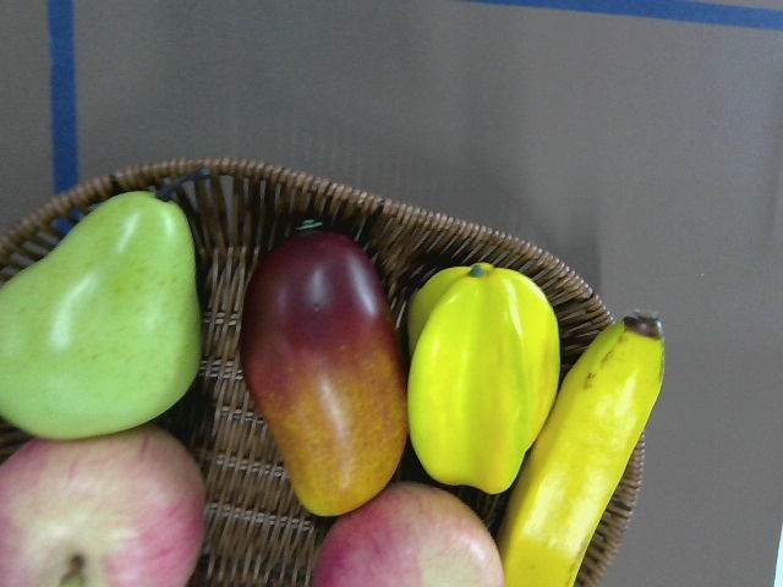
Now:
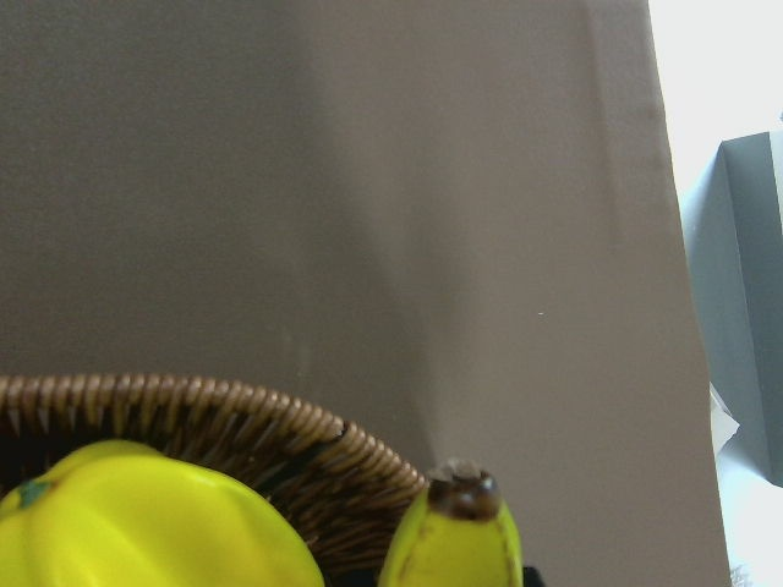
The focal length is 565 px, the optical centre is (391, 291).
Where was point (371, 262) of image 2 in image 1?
hidden
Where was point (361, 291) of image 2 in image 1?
hidden
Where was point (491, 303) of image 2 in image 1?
hidden
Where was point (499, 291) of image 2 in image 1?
hidden
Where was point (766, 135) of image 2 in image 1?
out of view
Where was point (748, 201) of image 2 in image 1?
out of view
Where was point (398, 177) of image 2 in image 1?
hidden
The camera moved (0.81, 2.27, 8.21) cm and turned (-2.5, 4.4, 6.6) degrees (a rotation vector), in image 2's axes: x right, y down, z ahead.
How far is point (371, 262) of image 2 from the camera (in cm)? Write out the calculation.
Same point in image 1: hidden, so can't triangulate
Depth ≈ 19.9 cm
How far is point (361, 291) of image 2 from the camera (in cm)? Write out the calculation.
Same point in image 1: hidden, so can't triangulate
Depth ≈ 19.9 cm
